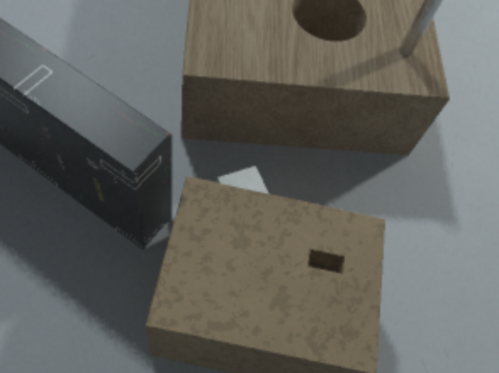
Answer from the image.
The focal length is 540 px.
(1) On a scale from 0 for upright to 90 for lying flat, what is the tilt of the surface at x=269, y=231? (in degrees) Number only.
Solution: 90
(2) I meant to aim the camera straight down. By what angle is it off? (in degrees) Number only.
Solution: 29
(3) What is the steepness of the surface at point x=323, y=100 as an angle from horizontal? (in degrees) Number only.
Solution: 90
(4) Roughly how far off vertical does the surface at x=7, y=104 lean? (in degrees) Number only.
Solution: 0
